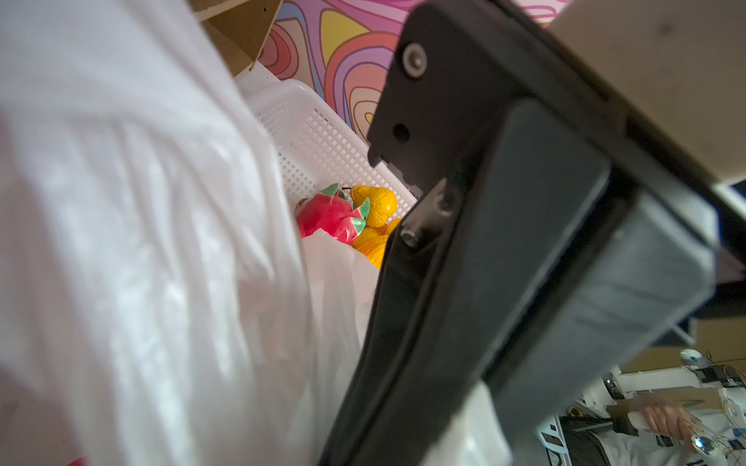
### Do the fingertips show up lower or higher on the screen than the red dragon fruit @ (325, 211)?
lower

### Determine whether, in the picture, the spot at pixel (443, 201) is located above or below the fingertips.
above

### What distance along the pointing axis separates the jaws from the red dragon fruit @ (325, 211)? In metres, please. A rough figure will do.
0.25 m

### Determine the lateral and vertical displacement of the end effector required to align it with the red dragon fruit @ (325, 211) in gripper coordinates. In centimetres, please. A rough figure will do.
6 cm to the left; 4 cm down

